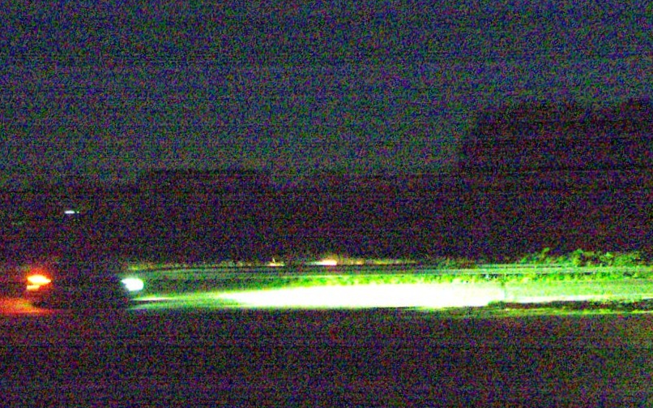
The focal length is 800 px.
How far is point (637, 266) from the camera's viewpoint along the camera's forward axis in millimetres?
51642

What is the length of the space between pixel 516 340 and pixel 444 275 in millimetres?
24887

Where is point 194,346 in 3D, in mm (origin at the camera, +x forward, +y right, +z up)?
(18571, -3117, -3236)

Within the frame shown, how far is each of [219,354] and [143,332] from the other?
5243 millimetres

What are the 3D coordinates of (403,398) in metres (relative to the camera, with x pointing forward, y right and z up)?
(11.09, 1.03, -2.55)

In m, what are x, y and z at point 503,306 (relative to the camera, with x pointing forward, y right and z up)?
(33.26, 6.82, -3.93)

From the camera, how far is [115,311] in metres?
29.6

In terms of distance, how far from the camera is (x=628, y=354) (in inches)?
735

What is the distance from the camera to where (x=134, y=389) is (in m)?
11.3

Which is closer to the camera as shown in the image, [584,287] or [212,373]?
[212,373]

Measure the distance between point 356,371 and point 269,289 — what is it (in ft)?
80.9

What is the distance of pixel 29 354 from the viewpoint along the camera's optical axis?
16499mm

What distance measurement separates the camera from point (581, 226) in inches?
3268

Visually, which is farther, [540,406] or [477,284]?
[477,284]

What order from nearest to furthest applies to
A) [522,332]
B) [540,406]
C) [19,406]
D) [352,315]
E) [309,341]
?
[19,406] < [540,406] < [309,341] < [522,332] < [352,315]

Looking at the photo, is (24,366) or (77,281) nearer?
(24,366)

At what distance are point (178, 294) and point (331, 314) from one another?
9.51 m

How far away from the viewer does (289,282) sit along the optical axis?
1671 inches

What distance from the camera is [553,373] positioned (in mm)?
14704

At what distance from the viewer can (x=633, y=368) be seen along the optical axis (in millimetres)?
15754

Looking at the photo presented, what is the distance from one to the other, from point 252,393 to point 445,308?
21862mm

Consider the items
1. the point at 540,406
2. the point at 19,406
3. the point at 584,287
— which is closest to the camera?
the point at 19,406

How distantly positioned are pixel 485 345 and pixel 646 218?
70.9 m
